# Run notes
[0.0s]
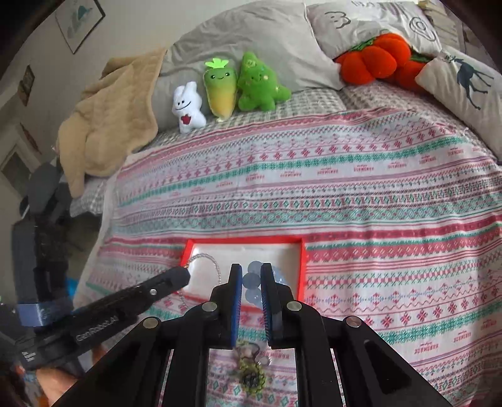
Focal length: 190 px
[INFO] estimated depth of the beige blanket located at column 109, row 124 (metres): 0.673
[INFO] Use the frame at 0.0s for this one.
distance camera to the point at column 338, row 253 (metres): 0.255
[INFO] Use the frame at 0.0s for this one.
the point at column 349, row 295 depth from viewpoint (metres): 0.217
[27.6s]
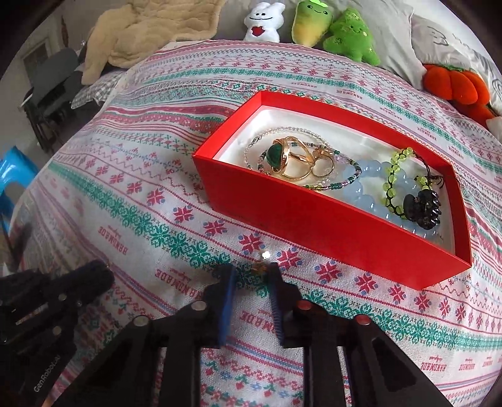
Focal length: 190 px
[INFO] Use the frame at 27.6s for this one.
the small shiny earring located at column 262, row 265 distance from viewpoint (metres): 0.120
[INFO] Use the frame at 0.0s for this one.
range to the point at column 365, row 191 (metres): 0.292
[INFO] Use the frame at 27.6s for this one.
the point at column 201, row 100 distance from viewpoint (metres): 0.205
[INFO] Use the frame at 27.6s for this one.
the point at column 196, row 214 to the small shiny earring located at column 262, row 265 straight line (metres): 0.063
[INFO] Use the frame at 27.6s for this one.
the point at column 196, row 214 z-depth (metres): 0.144
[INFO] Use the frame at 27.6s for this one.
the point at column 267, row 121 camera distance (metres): 0.140
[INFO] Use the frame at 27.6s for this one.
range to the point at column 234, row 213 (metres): 0.134
